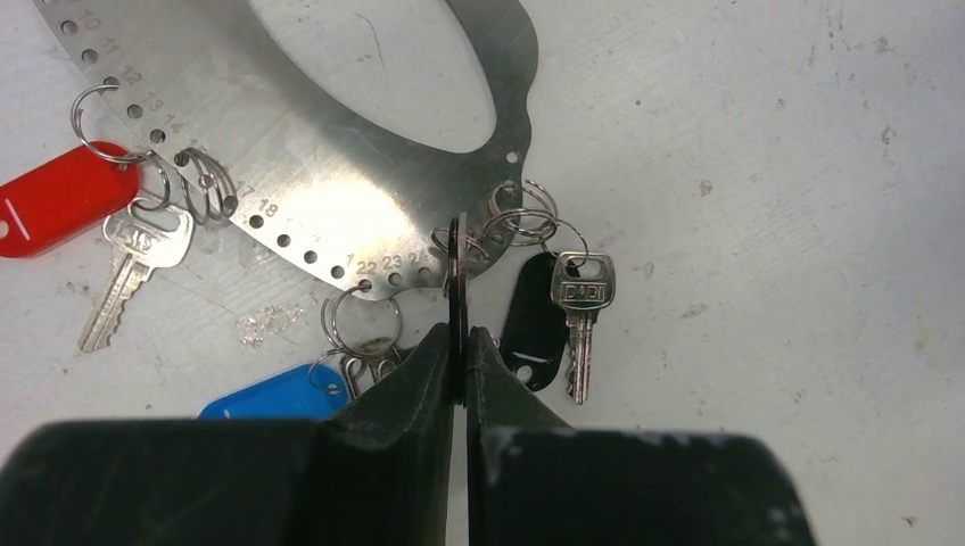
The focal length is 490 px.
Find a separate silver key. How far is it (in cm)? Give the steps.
Pixel: (584, 292)
Edge pixels: (583, 253), (583, 403)
Size in pixels = 403 - 253 = 150 px
True size ≈ 5.2 cm
Distance from the camera = focal length · true size / size in pixels = 490 · 5.2 / 150 = 17.0 cm
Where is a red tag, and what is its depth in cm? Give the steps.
Pixel: (79, 187)
Edge pixels: (44, 164), (79, 230)
Size in pixels = √((79 - 44)² + (230 - 164)²) = 75 px
True size ≈ 2.2 cm
Distance from the camera = focal length · true size / size in pixels = 490 · 2.2 / 75 = 14.4 cm
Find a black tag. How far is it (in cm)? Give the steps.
Pixel: (534, 338)
Edge pixels: (508, 312), (568, 329)
Size in pixels = √((568 - 508)² + (329 - 312)²) = 62 px
True size ≈ 2.1 cm
Distance from the camera = focal length · true size / size in pixels = 490 · 2.1 / 62 = 16.6 cm
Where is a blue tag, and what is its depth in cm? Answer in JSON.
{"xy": [282, 397], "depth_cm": 15.5}
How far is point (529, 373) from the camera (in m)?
0.167
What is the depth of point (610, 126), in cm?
17.2
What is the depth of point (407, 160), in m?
0.161
